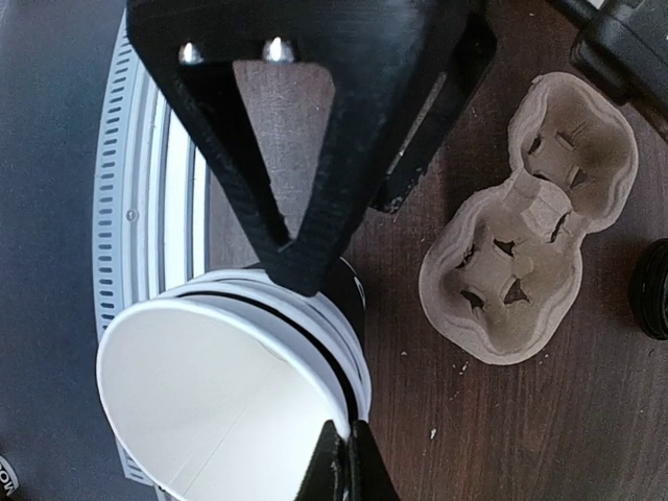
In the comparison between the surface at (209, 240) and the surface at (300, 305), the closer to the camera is the surface at (300, 305).
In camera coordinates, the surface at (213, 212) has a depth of 0.272 meters.
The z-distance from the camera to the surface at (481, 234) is 0.250 meters.
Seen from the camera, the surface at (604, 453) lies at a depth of 0.238 meters.
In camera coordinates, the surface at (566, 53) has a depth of 0.242 meters.
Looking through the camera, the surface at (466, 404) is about 0.253 meters away.
